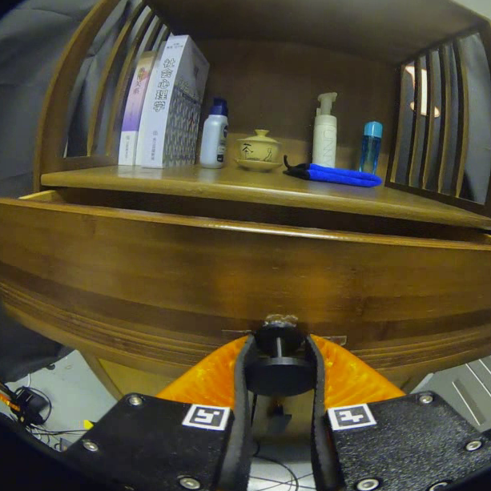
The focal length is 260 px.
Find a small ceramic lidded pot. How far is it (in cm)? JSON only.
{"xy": [259, 150], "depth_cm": 41.3}
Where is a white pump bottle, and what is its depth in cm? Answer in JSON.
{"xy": [324, 133], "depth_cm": 44.5}
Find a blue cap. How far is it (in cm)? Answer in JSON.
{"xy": [219, 107], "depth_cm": 38.2}
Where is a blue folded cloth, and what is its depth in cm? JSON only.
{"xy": [340, 175], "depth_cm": 39.5}
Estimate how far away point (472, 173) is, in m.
0.29
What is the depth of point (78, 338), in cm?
14.2
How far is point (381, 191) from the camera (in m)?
0.37
